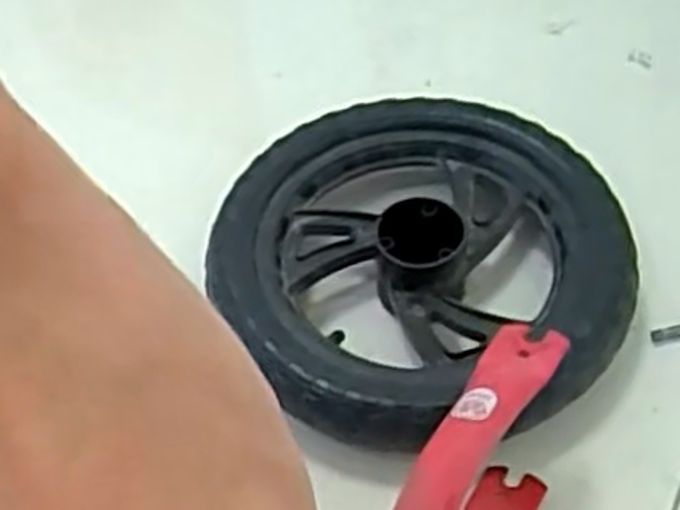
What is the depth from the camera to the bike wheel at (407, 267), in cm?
67.2
